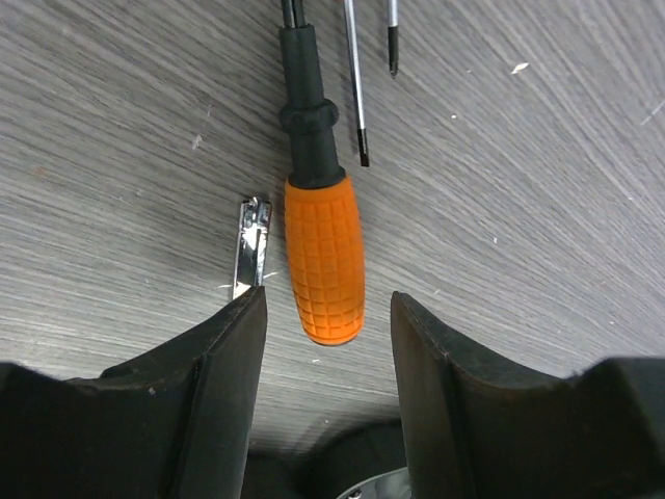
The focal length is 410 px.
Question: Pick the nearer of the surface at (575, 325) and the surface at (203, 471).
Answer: The surface at (203, 471)

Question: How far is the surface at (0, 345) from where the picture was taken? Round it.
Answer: About 14cm

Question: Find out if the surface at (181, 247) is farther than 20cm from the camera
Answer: No

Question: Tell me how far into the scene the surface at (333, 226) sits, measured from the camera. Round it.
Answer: About 13cm

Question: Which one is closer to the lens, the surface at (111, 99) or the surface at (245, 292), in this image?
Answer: The surface at (111, 99)

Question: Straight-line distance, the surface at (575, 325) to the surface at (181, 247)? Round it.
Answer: About 25cm

